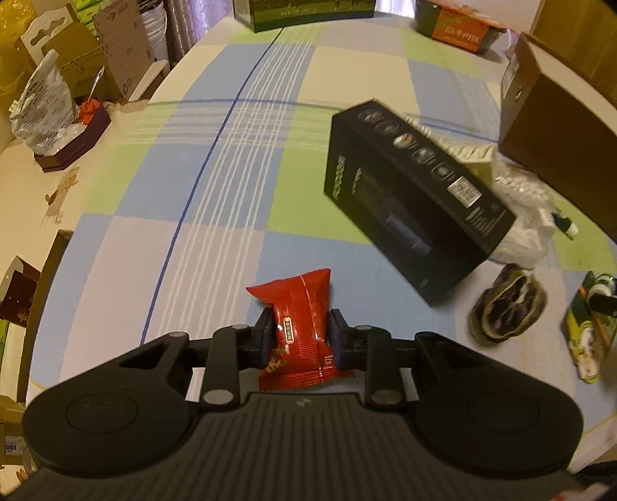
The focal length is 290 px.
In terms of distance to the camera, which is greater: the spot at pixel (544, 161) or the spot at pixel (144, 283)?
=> The spot at pixel (544, 161).
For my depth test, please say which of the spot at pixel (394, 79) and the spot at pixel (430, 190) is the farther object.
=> The spot at pixel (394, 79).
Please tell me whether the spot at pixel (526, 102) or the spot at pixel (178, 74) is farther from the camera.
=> The spot at pixel (178, 74).
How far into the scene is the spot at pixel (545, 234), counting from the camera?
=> 20.4 cm.
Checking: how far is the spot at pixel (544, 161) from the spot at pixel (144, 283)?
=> 42.2 cm.
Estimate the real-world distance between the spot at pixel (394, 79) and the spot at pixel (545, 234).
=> 26.9 cm.
